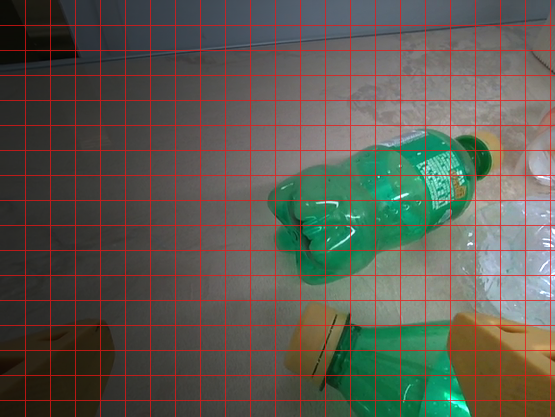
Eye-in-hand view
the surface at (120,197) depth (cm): 23.2
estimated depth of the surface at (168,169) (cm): 25.3
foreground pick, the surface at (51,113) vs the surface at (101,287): surface at (101,287)
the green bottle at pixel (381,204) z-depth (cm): 16.7
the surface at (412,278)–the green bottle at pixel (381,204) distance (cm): 6.1
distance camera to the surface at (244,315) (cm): 18.0
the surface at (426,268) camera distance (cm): 20.4
